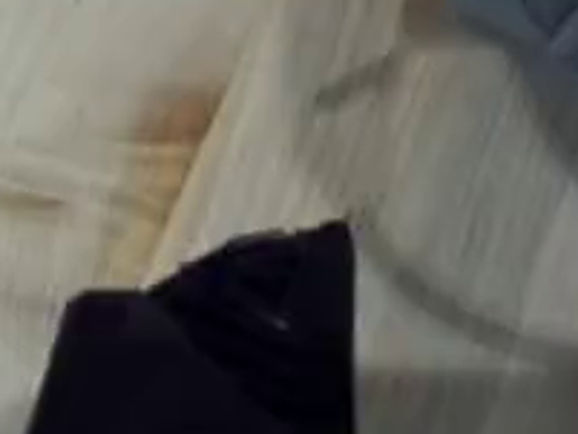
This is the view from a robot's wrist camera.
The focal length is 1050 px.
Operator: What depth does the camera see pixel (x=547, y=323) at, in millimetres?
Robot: Looks like 257 millimetres.
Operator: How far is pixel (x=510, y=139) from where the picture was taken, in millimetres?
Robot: The depth is 268 millimetres.
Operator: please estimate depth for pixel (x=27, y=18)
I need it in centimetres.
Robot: About 28 centimetres.
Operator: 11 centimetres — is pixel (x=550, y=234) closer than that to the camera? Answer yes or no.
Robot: No
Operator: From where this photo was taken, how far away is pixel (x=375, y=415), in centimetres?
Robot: Looks like 25 centimetres.
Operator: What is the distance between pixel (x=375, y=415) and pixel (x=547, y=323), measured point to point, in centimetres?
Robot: Close to 5 centimetres.
